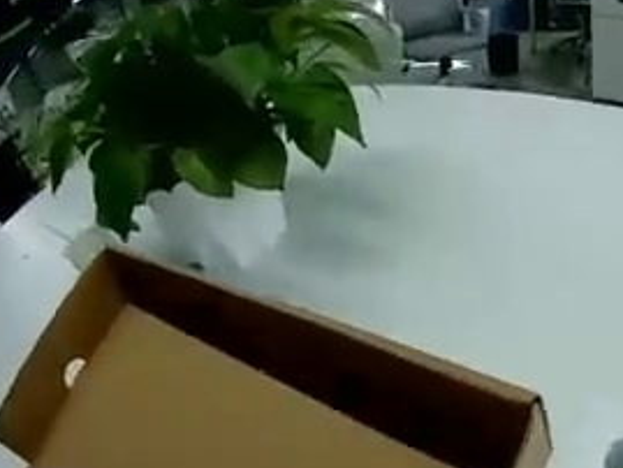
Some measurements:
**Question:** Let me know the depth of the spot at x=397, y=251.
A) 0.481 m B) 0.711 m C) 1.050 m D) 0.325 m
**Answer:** A) 0.481 m

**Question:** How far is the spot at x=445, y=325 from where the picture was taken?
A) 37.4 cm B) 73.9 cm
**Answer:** A) 37.4 cm

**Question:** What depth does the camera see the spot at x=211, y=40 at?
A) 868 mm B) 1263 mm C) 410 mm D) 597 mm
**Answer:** C) 410 mm

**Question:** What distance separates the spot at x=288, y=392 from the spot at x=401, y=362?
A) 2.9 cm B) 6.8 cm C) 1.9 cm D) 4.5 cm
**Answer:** B) 6.8 cm

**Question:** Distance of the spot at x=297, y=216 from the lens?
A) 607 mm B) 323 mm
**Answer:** A) 607 mm

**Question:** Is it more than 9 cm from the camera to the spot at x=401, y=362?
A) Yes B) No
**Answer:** A) Yes

